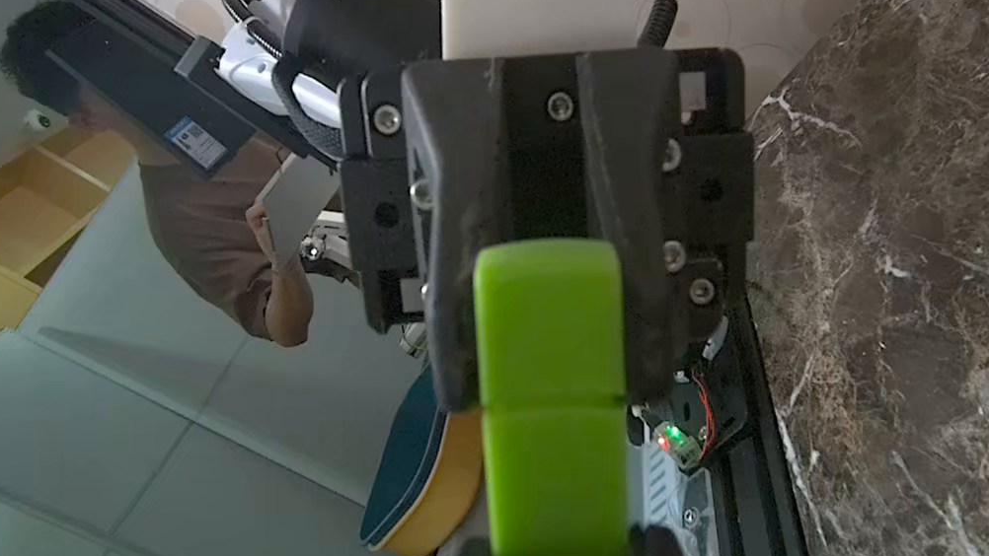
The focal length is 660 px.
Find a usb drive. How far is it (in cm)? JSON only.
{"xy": [549, 422], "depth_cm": 8.5}
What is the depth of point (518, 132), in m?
0.16
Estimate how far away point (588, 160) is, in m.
0.13
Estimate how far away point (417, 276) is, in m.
0.17
